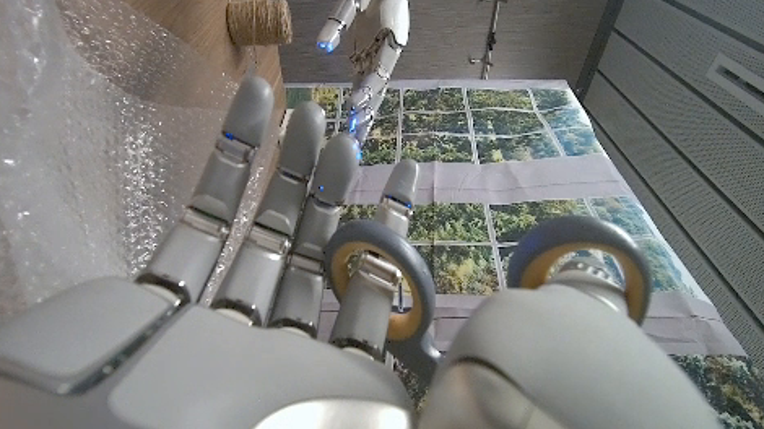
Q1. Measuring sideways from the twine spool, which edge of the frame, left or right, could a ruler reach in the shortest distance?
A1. left

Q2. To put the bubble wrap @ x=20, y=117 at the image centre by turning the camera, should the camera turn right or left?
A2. left

